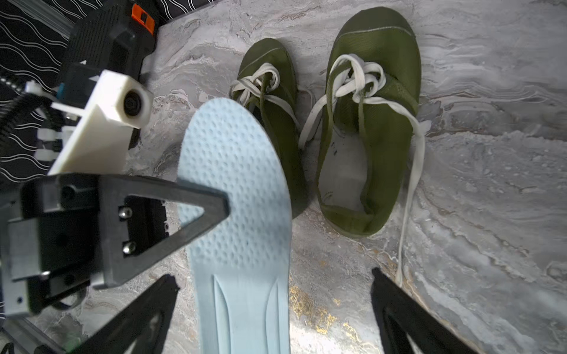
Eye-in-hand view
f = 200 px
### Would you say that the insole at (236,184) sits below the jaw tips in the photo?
No.

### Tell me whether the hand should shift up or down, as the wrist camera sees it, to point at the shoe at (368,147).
Up.

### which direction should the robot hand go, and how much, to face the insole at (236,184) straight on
Left 2.7 cm / up 2.1 cm.

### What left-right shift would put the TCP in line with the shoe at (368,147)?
Right 9.5 cm.

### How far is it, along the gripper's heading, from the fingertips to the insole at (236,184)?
5.6 cm.

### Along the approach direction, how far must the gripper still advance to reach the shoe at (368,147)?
13.3 cm.

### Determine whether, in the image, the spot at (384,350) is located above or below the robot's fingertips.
Below.

